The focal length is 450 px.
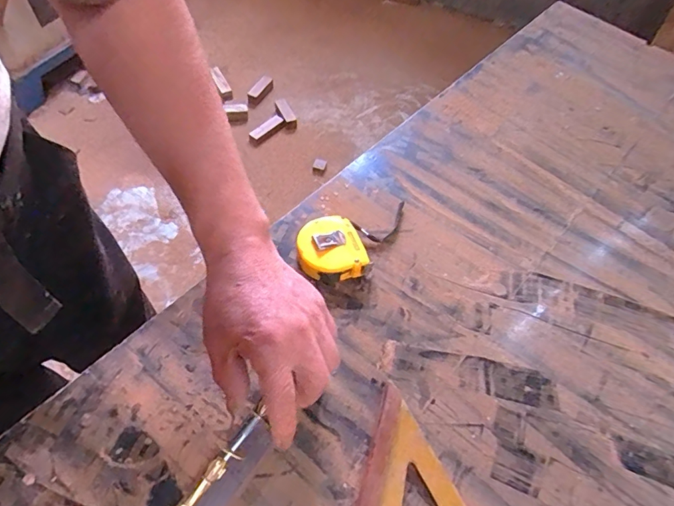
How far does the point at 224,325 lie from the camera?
324 millimetres

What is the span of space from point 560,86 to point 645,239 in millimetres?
269

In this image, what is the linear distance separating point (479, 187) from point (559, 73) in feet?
0.91

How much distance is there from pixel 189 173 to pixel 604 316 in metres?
0.43

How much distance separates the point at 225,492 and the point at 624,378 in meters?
0.38

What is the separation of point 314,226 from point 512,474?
11.34 inches

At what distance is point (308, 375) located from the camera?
13.19 inches

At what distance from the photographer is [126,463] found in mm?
367

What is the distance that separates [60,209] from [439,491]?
1.473 feet

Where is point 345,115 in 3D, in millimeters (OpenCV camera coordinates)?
(29, -505, 1661)

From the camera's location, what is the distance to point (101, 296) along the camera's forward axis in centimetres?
53.8

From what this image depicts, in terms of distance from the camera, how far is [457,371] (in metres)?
0.43

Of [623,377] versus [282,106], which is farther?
[282,106]

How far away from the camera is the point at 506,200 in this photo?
0.55m

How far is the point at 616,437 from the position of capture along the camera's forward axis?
1.334ft

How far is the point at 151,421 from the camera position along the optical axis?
386mm

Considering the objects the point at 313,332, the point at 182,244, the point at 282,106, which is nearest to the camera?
the point at 313,332

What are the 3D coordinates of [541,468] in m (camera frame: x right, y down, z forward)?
(0.175, 0.184, 0.389)

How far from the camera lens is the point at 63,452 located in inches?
14.44

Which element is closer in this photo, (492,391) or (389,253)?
(492,391)

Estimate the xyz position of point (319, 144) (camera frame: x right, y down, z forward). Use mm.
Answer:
(-61, -379, 1577)

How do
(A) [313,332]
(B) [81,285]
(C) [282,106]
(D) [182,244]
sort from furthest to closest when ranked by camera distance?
(C) [282,106] → (D) [182,244] → (B) [81,285] → (A) [313,332]

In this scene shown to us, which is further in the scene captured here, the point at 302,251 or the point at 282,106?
the point at 282,106
